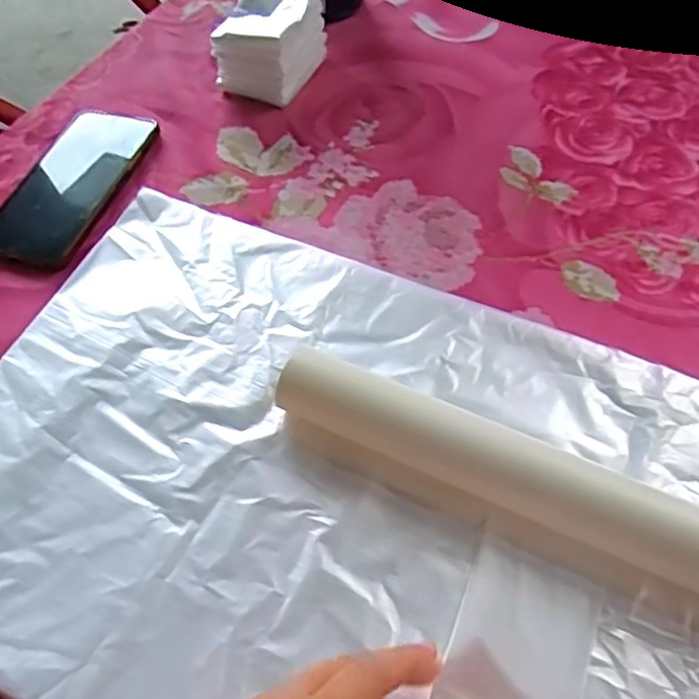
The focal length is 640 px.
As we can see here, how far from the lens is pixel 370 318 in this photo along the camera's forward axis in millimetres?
411

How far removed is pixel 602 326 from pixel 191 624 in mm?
301

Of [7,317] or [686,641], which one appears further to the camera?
[7,317]

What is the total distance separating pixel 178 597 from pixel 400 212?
0.972 feet

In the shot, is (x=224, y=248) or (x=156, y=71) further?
(x=156, y=71)

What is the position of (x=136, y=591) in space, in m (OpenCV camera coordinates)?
(-0.109, 0.123, 0.326)

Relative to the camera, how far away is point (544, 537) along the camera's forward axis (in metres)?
0.337

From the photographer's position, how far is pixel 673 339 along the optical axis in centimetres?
40.9

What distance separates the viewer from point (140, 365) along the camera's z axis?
0.398 meters

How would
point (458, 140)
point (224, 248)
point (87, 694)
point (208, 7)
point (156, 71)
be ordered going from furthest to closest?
point (208, 7) > point (156, 71) > point (458, 140) > point (224, 248) > point (87, 694)

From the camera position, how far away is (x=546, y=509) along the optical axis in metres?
0.344

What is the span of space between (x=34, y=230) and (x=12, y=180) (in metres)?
0.070

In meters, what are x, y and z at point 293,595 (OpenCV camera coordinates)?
(-0.028, 0.124, 0.323)

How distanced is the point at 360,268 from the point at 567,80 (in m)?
0.277

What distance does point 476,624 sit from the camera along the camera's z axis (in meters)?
0.312

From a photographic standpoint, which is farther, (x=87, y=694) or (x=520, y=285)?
(x=520, y=285)

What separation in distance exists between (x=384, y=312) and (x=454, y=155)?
0.165 meters

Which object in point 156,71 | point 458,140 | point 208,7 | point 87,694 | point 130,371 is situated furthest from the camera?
point 208,7

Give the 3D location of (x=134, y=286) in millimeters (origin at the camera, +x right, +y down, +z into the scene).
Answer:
(-145, -43, 425)

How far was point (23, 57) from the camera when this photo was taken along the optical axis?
5.162 feet

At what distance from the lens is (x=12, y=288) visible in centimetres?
43.9

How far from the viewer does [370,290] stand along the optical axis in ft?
1.390

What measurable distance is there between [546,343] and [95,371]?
28.0 cm
